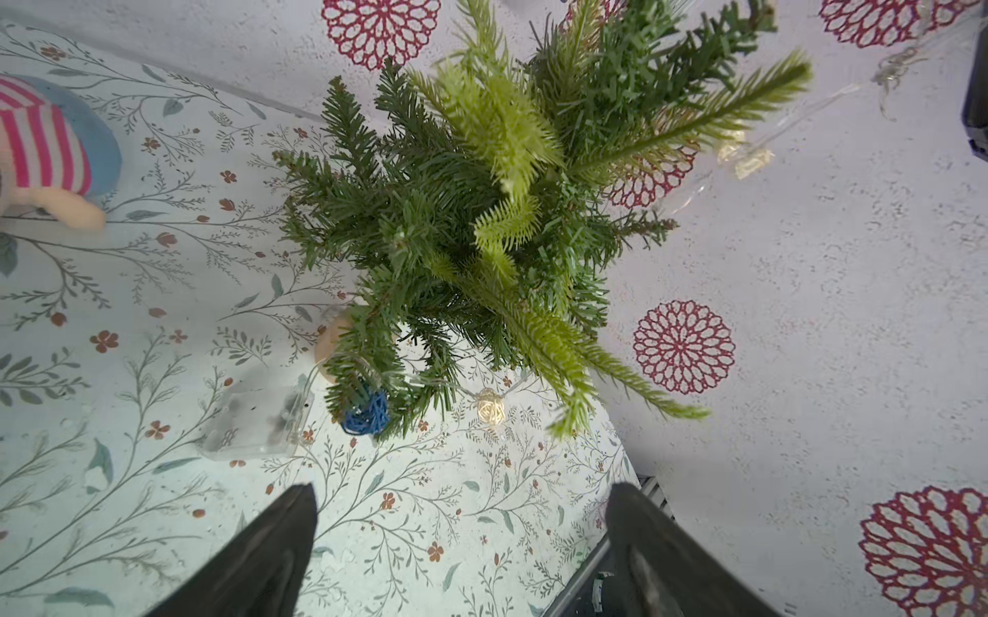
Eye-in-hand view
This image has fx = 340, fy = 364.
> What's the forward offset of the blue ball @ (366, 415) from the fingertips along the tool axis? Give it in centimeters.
8.6 cm
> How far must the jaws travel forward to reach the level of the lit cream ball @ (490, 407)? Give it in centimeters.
30.0 cm
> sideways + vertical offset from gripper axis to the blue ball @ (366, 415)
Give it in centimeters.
Left 5.8 cm, down 5.2 cm
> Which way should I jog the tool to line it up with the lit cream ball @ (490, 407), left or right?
Right
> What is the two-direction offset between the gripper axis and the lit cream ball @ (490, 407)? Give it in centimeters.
Right 2.7 cm, down 24.2 cm
